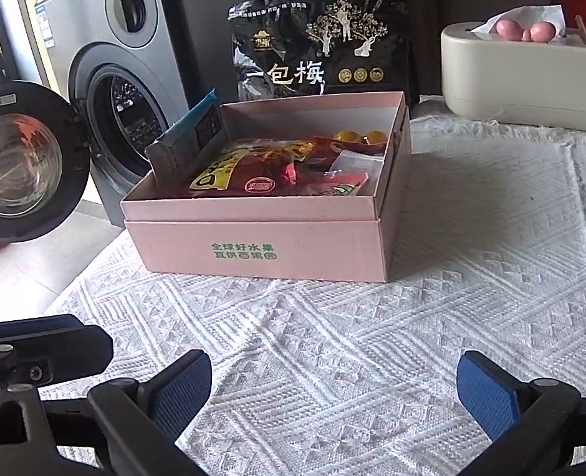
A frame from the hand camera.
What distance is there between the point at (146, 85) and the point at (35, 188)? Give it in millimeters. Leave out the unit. 551
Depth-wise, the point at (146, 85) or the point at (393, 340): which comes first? point at (393, 340)
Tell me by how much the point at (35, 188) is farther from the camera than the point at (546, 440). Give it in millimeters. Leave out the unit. 1206
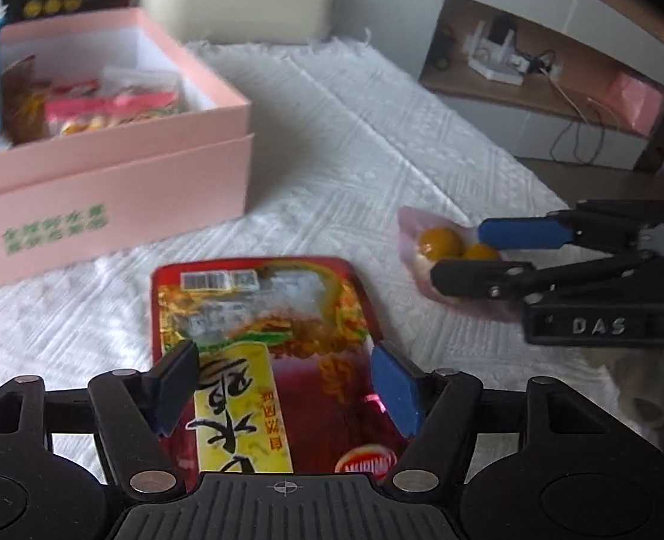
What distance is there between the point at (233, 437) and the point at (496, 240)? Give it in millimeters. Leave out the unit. 185
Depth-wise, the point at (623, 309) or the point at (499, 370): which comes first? point at (623, 309)
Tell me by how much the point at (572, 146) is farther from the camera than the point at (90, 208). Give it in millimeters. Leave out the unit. 1539
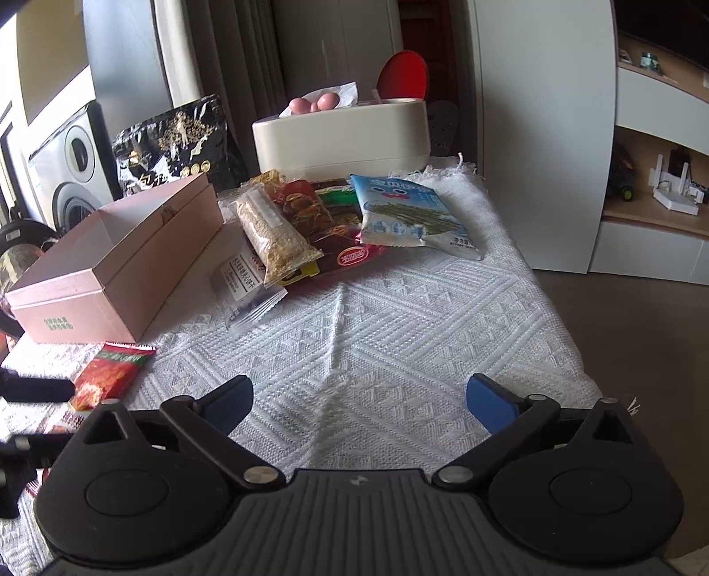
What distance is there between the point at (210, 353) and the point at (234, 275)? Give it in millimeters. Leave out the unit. 71
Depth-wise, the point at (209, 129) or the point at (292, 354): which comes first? point at (292, 354)
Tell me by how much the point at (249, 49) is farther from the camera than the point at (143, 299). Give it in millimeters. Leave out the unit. 328
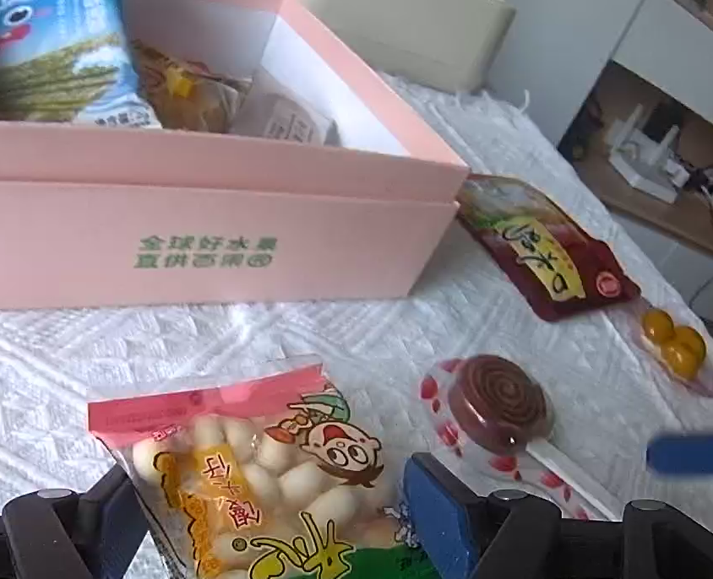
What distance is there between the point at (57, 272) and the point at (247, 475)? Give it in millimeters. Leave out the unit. 97
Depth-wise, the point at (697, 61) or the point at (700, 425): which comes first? point at (700, 425)
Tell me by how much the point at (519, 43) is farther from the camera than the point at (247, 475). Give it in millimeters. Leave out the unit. 1021
